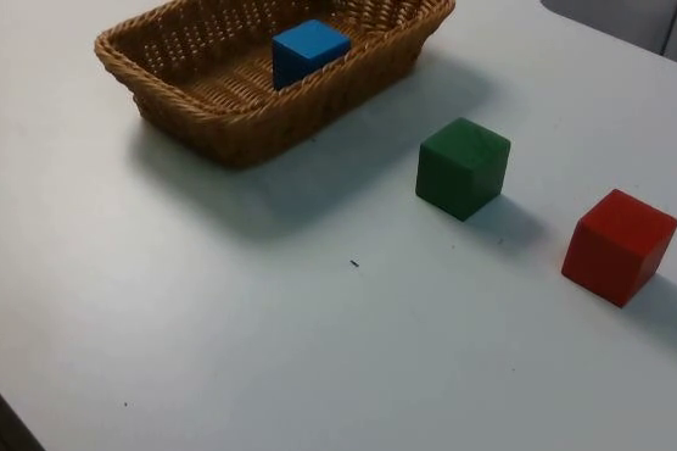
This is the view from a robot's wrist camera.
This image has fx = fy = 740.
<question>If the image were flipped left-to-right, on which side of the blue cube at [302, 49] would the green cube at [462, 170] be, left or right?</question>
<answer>Left.</answer>
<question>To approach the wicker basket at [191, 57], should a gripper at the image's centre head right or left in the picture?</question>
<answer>Left.</answer>
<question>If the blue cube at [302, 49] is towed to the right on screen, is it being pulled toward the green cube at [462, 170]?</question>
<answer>Yes.</answer>
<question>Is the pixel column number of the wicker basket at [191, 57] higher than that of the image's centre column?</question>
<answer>No.</answer>
